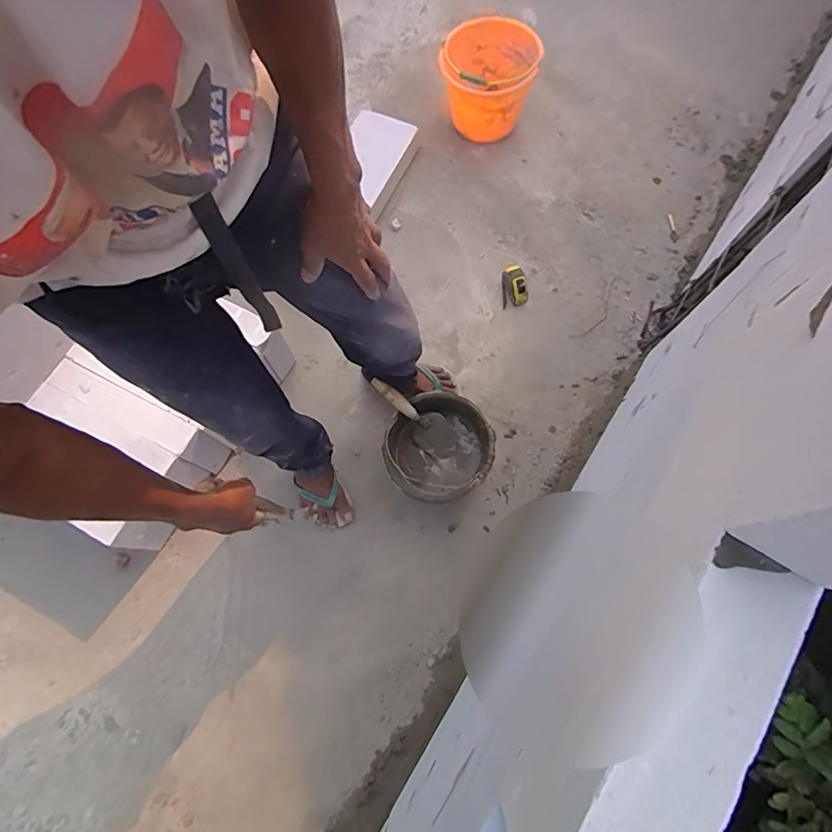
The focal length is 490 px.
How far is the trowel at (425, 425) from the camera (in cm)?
113.4
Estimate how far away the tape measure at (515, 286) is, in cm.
135.2
